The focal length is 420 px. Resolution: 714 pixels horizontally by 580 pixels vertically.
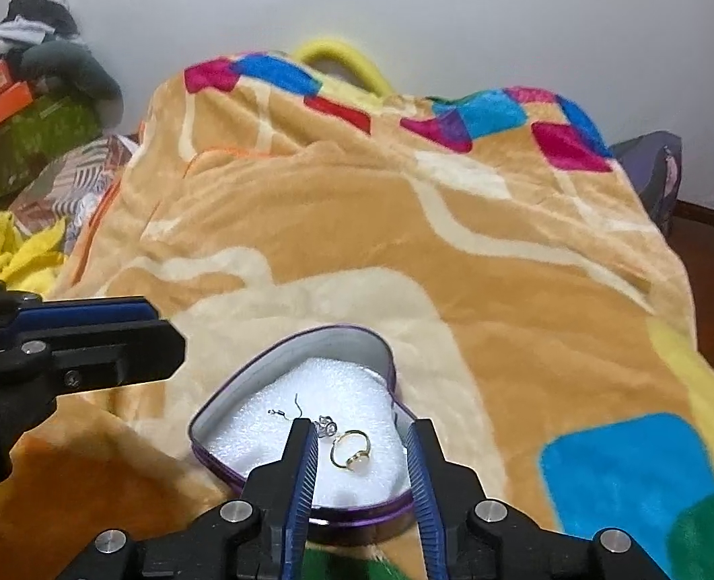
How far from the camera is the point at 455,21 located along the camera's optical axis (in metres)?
1.091

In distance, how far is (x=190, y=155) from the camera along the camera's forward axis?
0.512m

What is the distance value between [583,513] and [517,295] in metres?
0.138

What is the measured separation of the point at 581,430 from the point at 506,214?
0.188m

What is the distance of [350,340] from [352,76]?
50.95 inches

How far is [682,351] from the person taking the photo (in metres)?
0.205

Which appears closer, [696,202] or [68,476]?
[68,476]

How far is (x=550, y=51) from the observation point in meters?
1.081

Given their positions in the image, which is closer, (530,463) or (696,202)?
(530,463)

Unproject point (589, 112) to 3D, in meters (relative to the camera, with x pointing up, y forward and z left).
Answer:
(0.637, 1.185, -0.798)

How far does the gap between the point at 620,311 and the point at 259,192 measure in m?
0.271

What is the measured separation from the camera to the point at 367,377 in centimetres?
19.6

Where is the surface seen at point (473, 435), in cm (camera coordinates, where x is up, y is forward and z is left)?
(-6.7, 18.0, -5.5)

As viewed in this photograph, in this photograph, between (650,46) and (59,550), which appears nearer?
(59,550)

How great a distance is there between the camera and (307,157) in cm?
39.9

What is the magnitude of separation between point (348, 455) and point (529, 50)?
1.387m

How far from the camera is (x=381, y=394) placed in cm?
18.7

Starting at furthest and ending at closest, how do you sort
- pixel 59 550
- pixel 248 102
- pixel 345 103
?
pixel 345 103, pixel 248 102, pixel 59 550

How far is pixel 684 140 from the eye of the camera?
3.693 ft

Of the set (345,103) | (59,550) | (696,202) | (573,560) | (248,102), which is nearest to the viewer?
(573,560)

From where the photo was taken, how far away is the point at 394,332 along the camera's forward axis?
232 mm

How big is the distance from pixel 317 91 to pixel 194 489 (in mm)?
610

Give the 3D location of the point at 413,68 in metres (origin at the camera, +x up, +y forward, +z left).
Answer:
(0.740, 1.233, -0.185)
